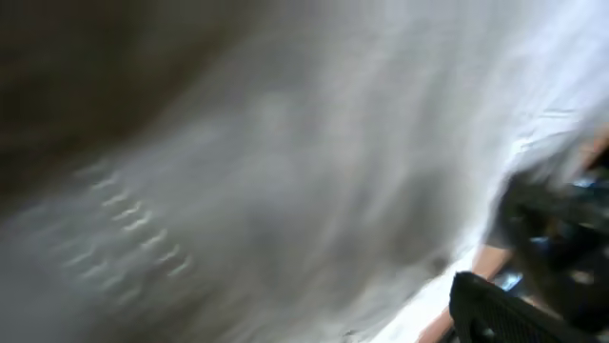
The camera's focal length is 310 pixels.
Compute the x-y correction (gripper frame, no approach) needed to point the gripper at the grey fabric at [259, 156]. 1.2 centimetres to the left and 3.8 centimetres up
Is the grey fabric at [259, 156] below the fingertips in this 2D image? no
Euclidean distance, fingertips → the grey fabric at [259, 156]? 4.1 centimetres
